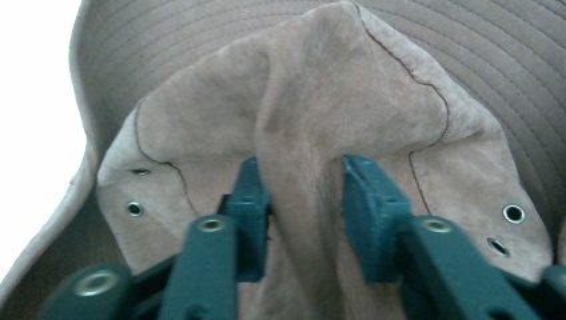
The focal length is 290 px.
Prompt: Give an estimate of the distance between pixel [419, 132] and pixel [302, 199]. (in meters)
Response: 0.060 metres

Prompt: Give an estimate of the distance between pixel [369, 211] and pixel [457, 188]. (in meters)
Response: 0.068 metres

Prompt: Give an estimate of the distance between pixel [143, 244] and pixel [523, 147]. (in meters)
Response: 0.215 metres

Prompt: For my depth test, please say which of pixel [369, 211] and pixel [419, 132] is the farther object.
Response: pixel [419, 132]

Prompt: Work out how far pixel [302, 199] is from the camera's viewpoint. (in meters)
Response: 0.094 metres

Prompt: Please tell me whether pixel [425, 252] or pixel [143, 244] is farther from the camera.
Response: pixel [143, 244]

